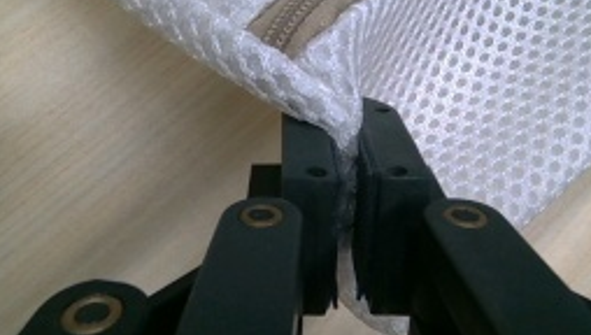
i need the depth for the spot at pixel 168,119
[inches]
5.4 inches
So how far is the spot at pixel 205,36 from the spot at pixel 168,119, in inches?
1.9 inches
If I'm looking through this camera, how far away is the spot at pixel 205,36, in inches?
3.7 inches
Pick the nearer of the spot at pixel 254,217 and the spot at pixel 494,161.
the spot at pixel 254,217
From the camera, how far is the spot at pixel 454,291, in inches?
2.5 inches
